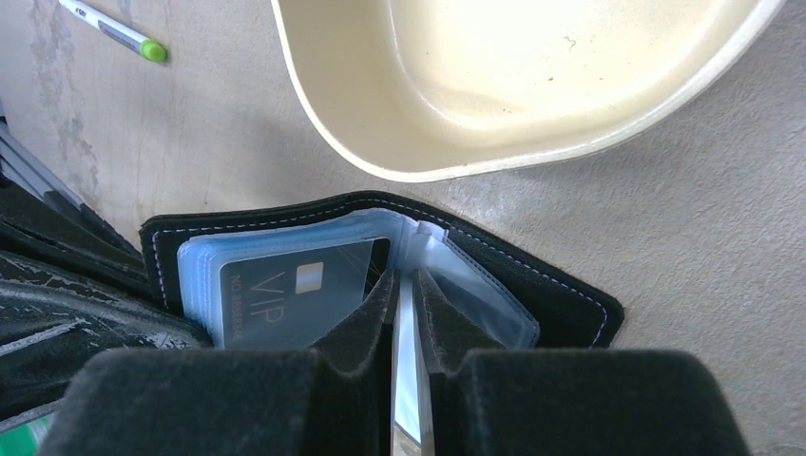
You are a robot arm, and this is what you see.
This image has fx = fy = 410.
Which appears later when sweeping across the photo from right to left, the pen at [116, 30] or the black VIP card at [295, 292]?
the pen

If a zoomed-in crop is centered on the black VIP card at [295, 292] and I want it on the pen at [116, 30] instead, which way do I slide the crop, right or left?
left

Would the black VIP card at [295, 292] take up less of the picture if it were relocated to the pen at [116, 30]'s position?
yes

